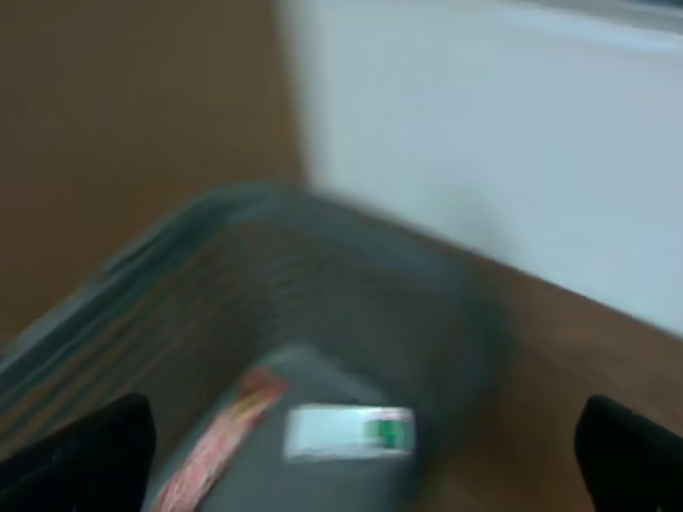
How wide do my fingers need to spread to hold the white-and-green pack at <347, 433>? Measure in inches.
2.3 inches.
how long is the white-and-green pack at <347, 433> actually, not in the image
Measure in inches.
5.8 inches.
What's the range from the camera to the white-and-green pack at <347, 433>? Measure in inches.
20.1 inches.
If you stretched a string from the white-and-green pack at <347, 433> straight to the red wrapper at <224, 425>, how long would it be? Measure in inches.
5.6 inches.
